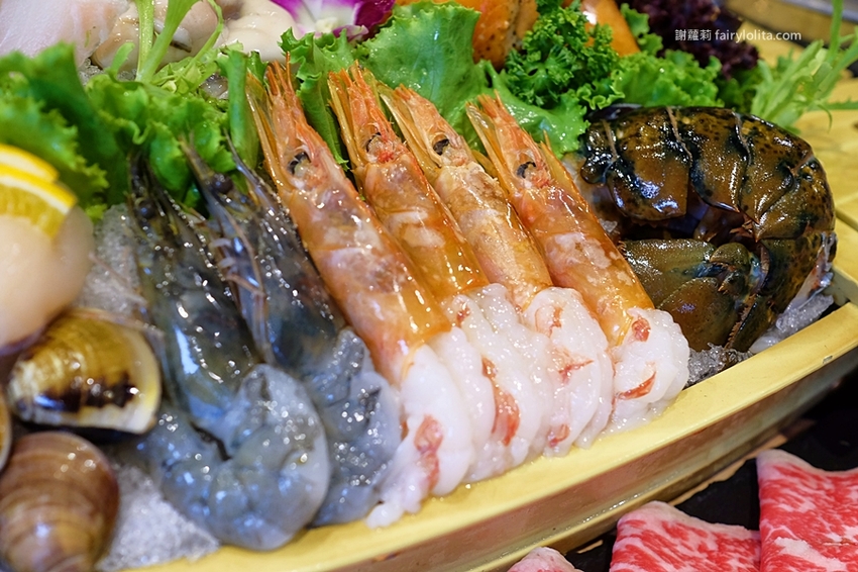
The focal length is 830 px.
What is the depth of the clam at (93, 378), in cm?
26.4
